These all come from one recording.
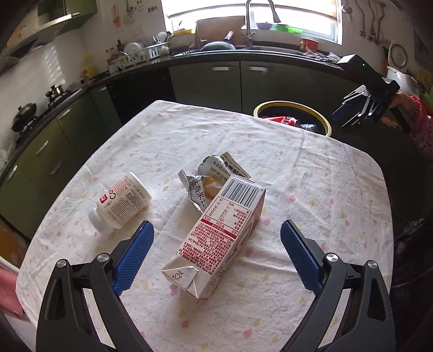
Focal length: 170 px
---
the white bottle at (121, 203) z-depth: 171 mm.
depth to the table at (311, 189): 201 mm.
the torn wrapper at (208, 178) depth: 202 mm.
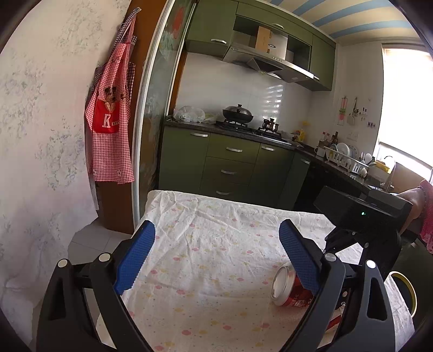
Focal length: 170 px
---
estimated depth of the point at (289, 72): 1385 mm.
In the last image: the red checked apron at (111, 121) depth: 680 mm.
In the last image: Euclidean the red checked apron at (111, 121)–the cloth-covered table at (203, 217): 701 mm.
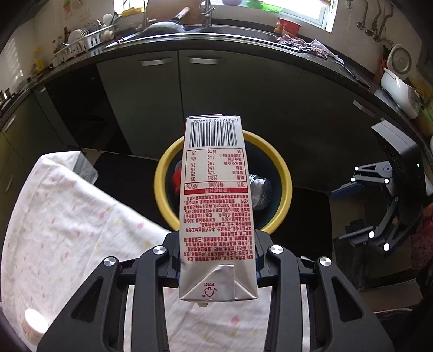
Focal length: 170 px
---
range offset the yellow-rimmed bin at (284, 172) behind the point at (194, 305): 145 mm.
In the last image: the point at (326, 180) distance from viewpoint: 832 mm.
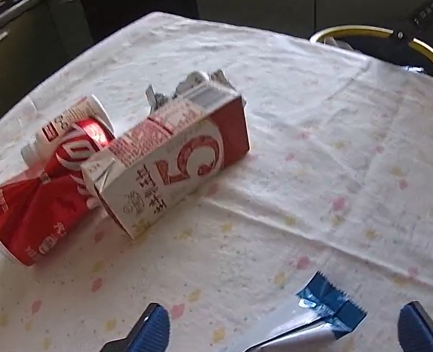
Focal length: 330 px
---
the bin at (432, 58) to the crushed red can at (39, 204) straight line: 575 mm.
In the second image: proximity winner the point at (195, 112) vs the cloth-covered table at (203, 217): The cloth-covered table at (203, 217).
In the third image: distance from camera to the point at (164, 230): 178 mm.
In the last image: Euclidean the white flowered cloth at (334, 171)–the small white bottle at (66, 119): 224 mm.
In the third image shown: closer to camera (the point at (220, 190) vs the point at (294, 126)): The point at (220, 190).
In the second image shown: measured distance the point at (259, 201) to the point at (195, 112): 1125 mm.
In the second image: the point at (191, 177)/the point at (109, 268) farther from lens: The point at (191, 177).
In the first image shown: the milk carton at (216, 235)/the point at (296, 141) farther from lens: The point at (296, 141).
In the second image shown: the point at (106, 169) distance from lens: 743 mm.
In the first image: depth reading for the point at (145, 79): 836 mm.
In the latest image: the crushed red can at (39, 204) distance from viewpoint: 191 mm.
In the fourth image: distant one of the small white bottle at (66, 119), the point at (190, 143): The small white bottle at (66, 119).
